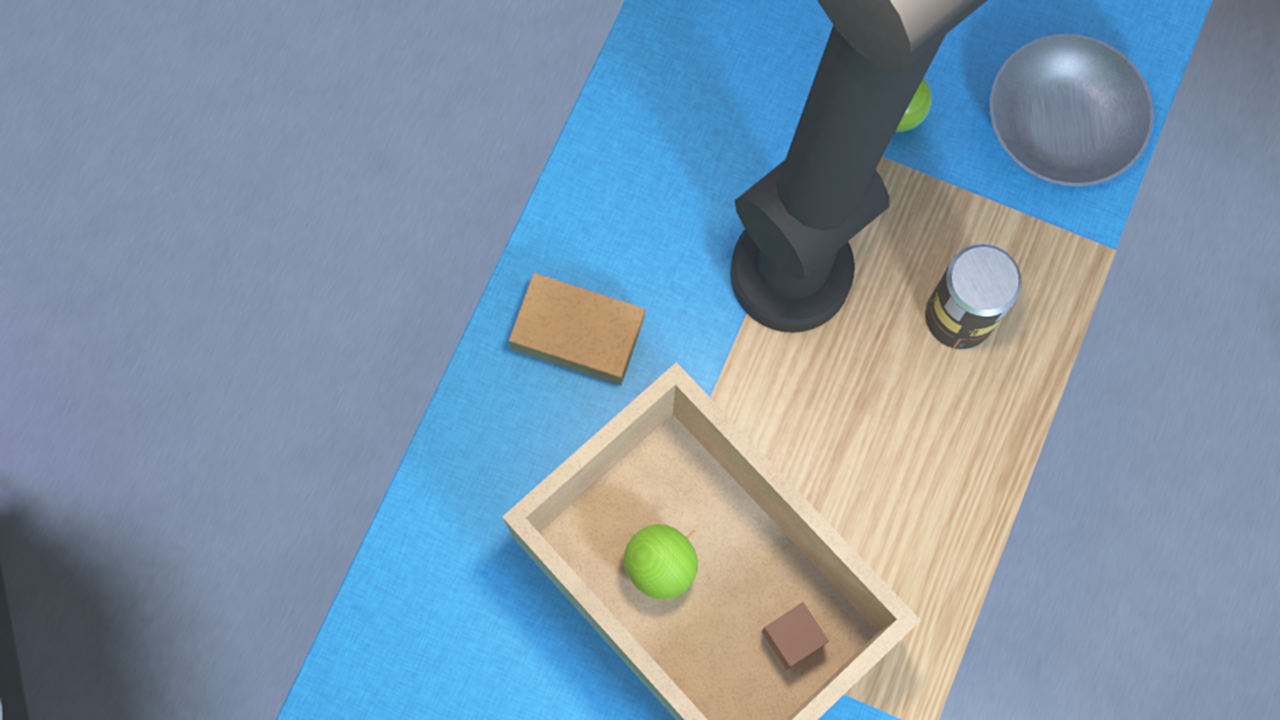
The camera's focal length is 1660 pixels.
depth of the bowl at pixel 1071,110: 1.62 m.
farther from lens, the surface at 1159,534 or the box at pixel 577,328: The surface at 1159,534.
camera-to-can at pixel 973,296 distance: 1.45 m.
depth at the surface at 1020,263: 1.58 m.
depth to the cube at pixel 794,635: 1.45 m.
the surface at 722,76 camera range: 1.63 m.
